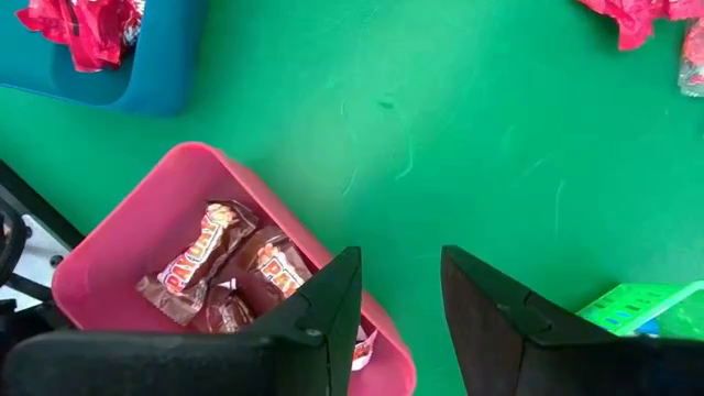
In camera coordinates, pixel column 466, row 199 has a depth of 0.253 m.
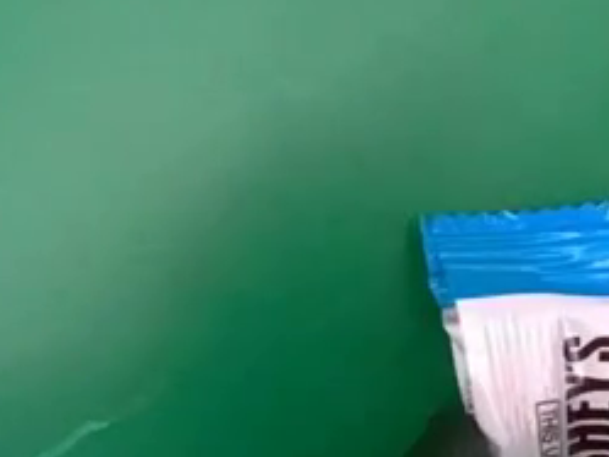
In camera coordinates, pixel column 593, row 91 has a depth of 0.100 m.
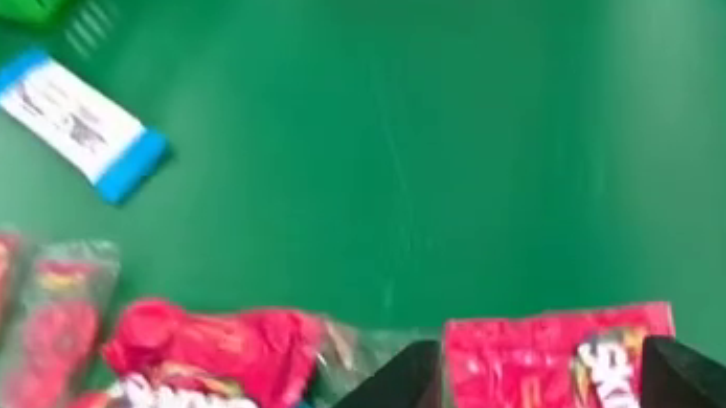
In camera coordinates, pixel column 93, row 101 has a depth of 0.313 m.
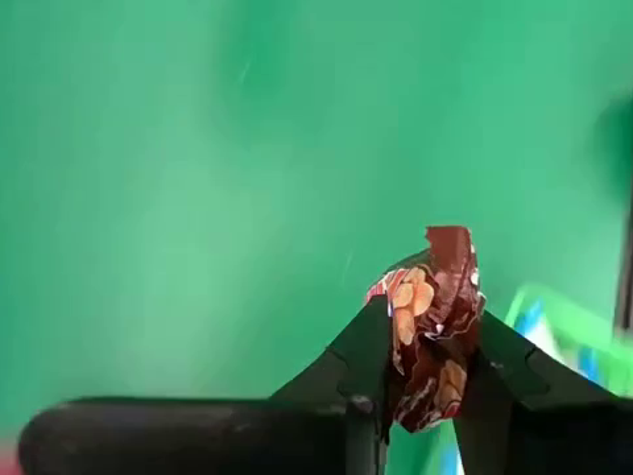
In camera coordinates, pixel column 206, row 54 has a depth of 0.291 m.
